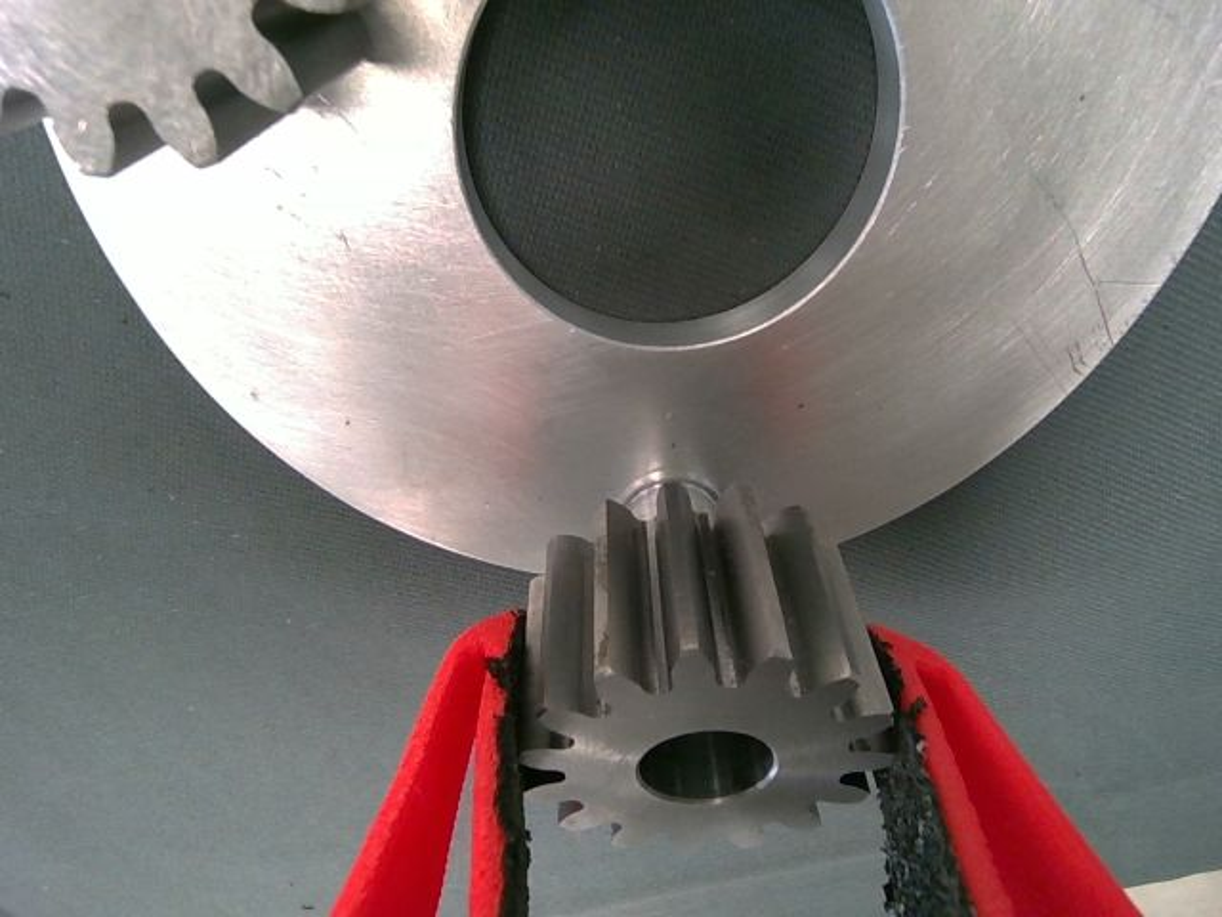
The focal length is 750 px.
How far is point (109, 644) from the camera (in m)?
0.13
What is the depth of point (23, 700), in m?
0.14
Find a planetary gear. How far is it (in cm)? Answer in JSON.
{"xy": [705, 717], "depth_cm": 7.5}
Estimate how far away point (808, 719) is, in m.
0.08
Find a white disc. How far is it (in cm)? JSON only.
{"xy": [289, 365], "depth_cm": 9.4}
